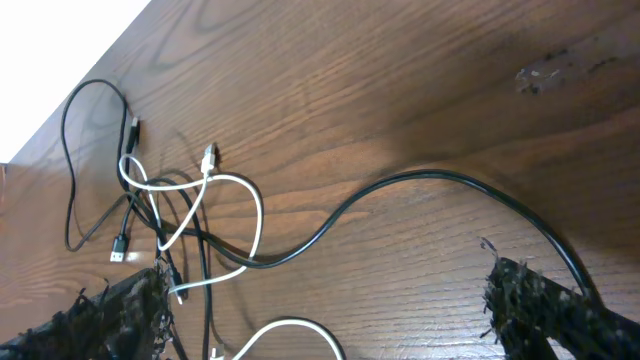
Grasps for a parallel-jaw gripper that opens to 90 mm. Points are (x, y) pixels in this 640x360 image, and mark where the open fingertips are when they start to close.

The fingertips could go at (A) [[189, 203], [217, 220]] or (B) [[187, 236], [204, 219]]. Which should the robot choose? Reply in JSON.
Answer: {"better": "A", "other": "too_narrow"}

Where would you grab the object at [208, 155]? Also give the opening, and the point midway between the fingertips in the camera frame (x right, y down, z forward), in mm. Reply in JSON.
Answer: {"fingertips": [[200, 242], [201, 147]], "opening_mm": 88, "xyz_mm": [-106, 14, 297]}

